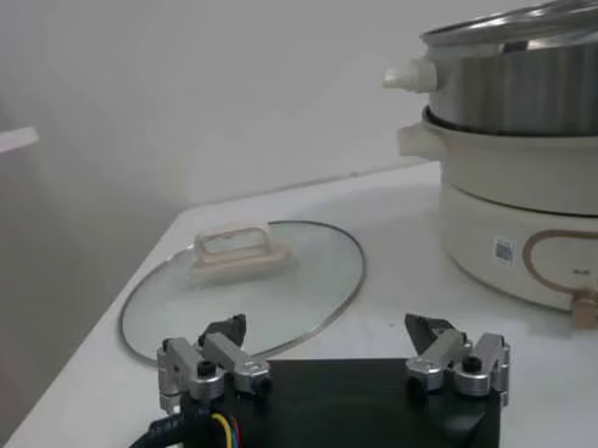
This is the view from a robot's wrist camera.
Between point 493,290 and point 117,251, what's the distance? (Unit: centimeters)
Answer:
around 68.2 cm
Between point 34,351 and point 551,100, what's the distance? (Unit: centimeters)
Answer:
around 105.2 cm
Between point 591,287 and point 532,145, what's the distance? (Unit: centimeters)
Answer:
around 11.0 cm
How far back from the lens is point 591,287? (Unit: centimeters)
Answer:
around 27.5 cm
delta depth point 117,251 vs point 532,145? (Unit: centimeters)
Answer:
around 52.6 cm
Depth reading at point 551,100? (Unit: centimeters)
Answer:
around 24.6 cm
